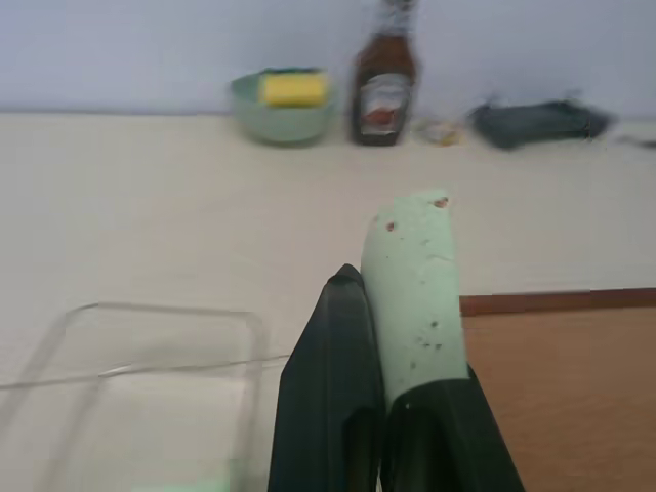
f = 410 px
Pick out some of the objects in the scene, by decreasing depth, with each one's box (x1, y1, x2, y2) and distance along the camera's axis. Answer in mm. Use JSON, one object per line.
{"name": "brown sauce bottle", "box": [351, 0, 417, 146], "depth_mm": 463}
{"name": "yellow sponge", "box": [258, 73, 328, 107], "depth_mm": 435}

